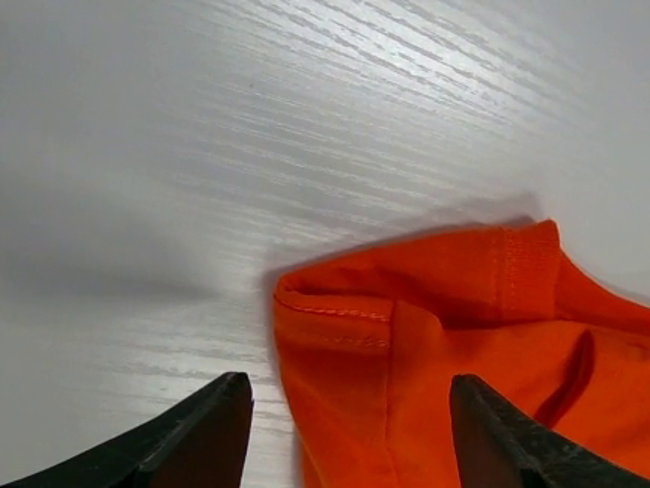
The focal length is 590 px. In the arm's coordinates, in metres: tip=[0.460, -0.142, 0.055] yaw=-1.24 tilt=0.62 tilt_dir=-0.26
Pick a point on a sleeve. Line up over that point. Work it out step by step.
Sleeve: pixel (382, 387)
Spot straight below the gripper: (325, 354)
Gap right in the image ≈ 0.014 m
Gap up in the image ≈ -0.010 m
Image right, in the arm's axes = (cos(yaw), sin(yaw)) = (cos(-1.24), sin(-1.24)) = (0.325, -0.946)
Image up, in the arm's axes = (-sin(yaw), cos(yaw)) = (0.946, 0.325)
Move = gap right × image right + gap up × image up = 0.014 × (0.325, -0.946) + (-0.010) × (0.946, 0.325) = (-0.005, -0.016) m
Target = tip + move = (0.460, -0.142) + (-0.005, -0.016) = (0.455, -0.158) m
Length of the move = √((-0.005)² + (-0.016)²) = 0.017 m
Lined up before moving (within 0.02 m)? 0.017 < 0.02, so yes
